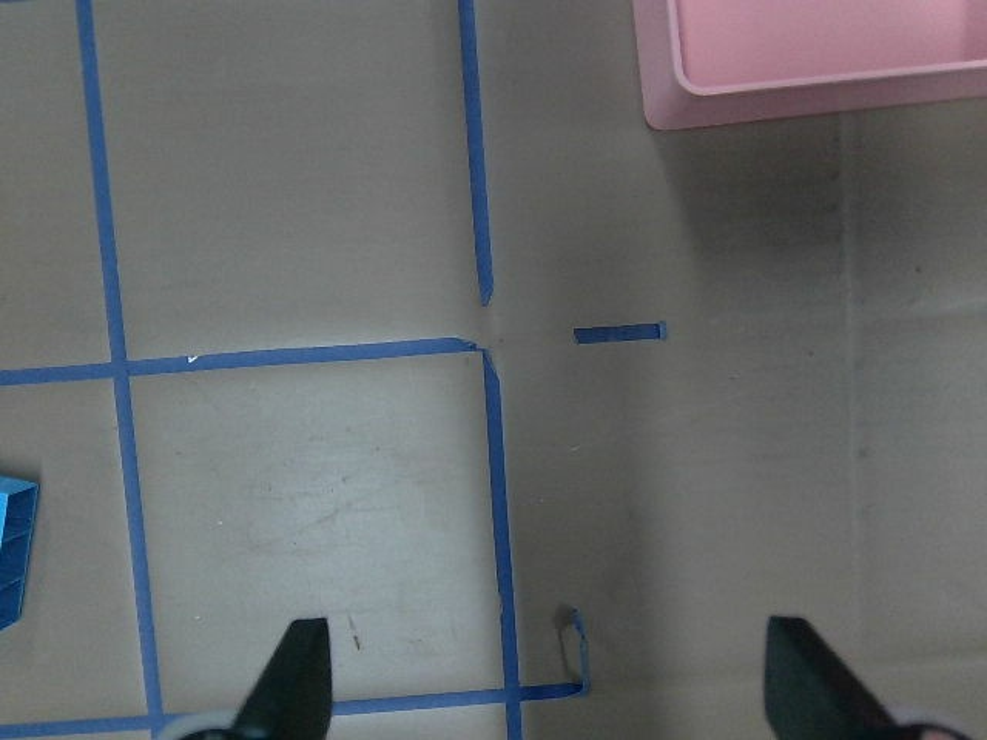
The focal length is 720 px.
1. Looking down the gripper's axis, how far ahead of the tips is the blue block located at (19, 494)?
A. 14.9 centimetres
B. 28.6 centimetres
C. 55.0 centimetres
B.
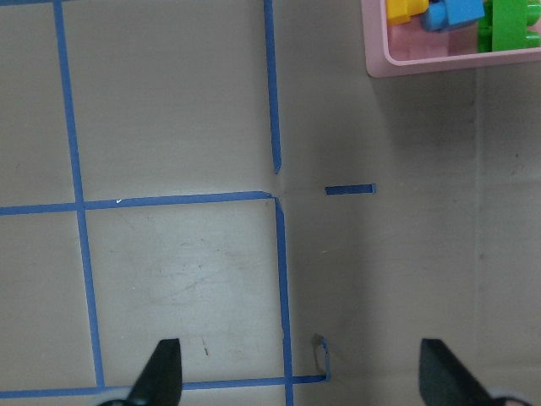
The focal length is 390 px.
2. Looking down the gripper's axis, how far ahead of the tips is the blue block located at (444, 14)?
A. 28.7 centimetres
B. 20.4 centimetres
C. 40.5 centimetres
A.
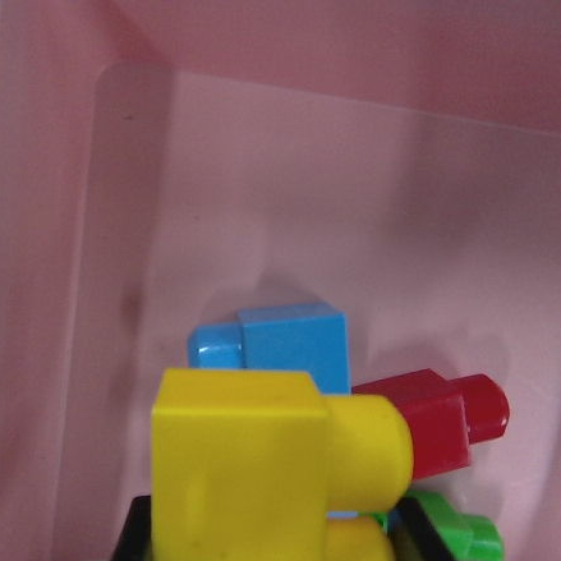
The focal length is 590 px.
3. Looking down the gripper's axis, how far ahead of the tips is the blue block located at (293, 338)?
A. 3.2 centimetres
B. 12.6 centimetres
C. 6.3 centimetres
C.
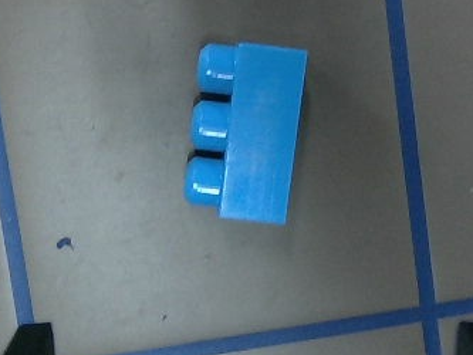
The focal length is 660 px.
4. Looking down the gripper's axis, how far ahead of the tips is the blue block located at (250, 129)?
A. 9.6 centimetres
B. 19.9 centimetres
B.
